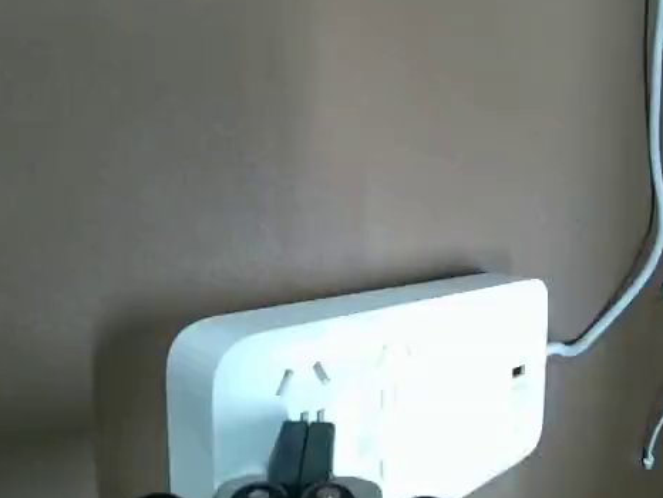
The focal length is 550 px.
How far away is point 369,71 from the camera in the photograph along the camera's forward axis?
20.9cm

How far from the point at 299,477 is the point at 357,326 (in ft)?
0.213

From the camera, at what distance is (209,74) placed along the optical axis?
163 mm

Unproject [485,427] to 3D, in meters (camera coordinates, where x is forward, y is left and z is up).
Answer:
(0.229, -0.065, -0.076)

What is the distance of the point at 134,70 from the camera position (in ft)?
0.484

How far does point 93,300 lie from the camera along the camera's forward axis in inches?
5.64

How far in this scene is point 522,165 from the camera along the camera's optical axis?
29.4cm

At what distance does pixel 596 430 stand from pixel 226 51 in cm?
37.7

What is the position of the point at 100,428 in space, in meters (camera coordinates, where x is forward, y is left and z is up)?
(0.146, 0.062, -0.048)

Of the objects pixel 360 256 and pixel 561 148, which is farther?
pixel 561 148

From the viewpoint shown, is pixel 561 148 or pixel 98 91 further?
pixel 561 148

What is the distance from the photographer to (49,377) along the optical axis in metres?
0.137

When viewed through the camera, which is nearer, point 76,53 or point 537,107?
point 76,53

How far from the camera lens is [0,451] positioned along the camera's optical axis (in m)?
0.130

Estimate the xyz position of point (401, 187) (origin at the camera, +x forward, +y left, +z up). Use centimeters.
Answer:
(22.6, -2.9, 2.5)

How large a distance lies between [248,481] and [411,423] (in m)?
0.089

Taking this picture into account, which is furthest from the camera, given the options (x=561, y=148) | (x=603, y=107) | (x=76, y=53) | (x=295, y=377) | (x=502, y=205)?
(x=603, y=107)

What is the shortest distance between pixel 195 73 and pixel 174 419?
0.099 metres

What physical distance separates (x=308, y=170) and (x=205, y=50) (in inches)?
1.99

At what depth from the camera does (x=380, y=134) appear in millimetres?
215

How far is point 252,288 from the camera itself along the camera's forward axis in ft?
0.584

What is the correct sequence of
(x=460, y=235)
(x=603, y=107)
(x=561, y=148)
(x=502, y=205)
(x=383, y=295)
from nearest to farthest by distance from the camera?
(x=383, y=295)
(x=460, y=235)
(x=502, y=205)
(x=561, y=148)
(x=603, y=107)

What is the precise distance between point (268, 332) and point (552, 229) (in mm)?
227
